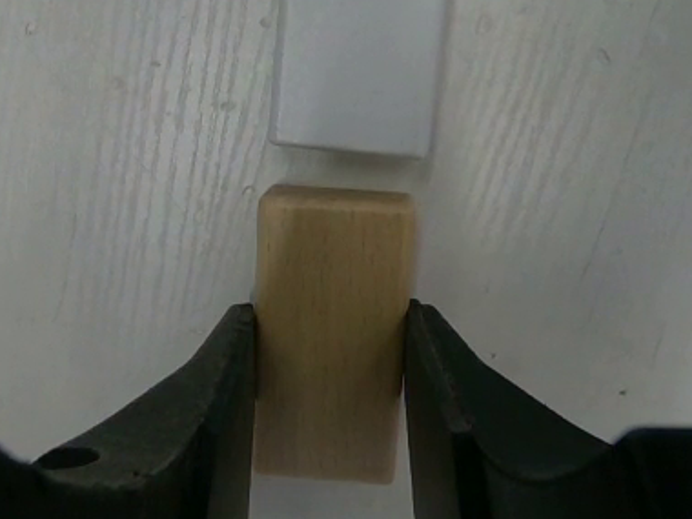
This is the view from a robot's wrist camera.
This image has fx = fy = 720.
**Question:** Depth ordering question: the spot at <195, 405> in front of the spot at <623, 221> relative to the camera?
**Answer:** yes

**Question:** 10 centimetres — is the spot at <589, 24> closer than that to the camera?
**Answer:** no

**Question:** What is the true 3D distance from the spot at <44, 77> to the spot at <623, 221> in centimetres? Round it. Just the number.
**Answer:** 12

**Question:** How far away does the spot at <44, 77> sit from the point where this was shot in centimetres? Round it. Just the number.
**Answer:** 14

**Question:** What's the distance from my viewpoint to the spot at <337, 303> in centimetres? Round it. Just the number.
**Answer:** 13

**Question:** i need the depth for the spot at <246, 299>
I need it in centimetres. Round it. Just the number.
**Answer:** 15

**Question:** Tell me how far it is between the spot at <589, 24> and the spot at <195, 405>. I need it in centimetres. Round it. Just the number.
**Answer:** 10

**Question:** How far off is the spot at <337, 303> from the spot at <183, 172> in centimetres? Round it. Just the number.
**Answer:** 4

